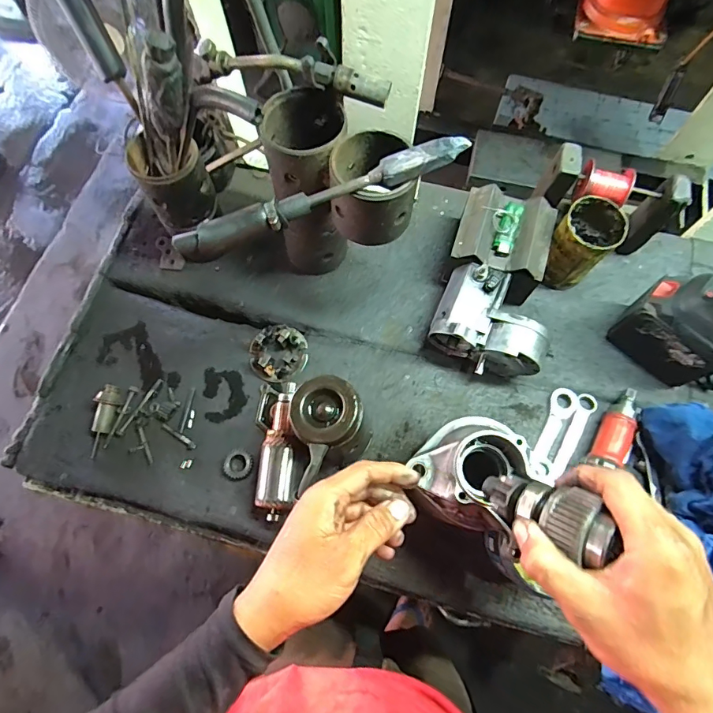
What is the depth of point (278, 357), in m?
0.579
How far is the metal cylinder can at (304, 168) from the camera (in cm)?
54.8
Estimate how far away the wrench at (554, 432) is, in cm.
56.1
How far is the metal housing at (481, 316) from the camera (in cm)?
56.7
